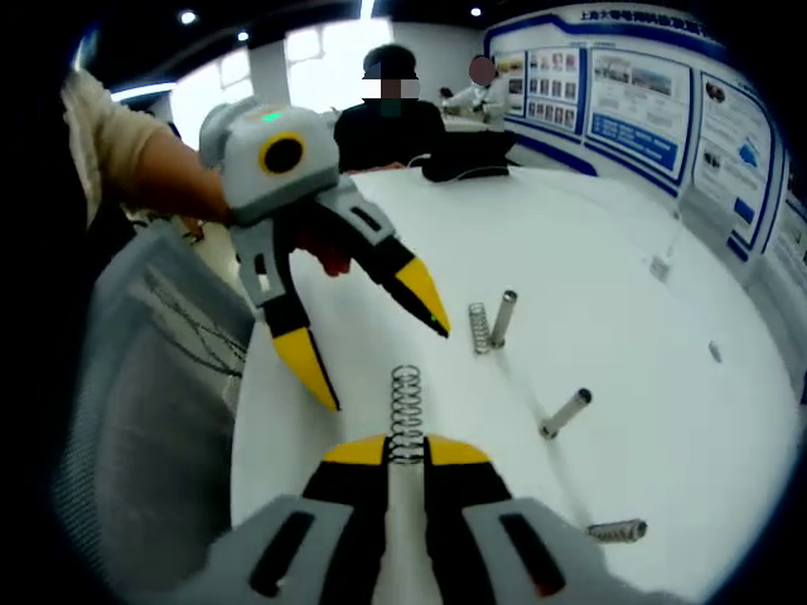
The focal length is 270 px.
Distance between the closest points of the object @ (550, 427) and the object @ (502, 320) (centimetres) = 7.9
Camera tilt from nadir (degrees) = 46
